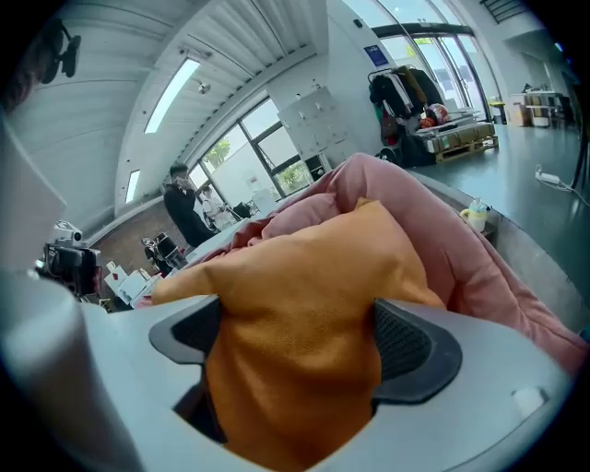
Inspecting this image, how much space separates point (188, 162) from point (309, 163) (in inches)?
132.57

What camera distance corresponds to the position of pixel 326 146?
1.994m

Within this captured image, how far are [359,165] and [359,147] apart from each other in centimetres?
246.8

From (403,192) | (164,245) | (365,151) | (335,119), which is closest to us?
(403,192)

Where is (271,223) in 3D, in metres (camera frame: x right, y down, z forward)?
(-0.041, -0.013, 0.244)

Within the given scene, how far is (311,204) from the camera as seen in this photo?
0.248 meters

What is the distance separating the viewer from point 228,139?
2909mm

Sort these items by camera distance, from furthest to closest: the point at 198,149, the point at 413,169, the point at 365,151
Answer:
1. the point at 198,149
2. the point at 365,151
3. the point at 413,169

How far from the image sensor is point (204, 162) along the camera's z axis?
10.939ft

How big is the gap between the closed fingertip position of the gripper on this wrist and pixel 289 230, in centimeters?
13.5

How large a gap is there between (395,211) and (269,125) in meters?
3.413

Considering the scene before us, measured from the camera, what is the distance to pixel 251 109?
243.5 centimetres

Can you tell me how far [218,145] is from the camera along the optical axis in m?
3.020

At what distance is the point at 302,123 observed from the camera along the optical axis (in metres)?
1.873

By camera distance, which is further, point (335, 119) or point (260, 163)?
point (260, 163)

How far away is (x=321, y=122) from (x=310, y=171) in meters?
0.810

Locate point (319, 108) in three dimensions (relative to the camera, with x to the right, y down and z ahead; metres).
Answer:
(0.377, -1.871, 1.705)

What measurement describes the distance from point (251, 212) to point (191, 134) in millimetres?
2435

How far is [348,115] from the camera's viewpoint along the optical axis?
189.4 centimetres

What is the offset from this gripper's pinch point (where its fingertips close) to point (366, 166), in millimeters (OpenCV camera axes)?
(150, -182, 139)

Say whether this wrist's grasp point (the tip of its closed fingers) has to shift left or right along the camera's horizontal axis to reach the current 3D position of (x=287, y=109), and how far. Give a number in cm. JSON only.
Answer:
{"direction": "left", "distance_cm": 11.2}

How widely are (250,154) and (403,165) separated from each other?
10.235 feet

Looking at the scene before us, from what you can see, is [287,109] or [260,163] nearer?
[287,109]

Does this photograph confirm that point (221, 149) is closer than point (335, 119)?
No

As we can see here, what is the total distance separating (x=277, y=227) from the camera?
0.236m

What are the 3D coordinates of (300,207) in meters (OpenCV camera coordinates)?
(0.011, -0.041, 0.247)
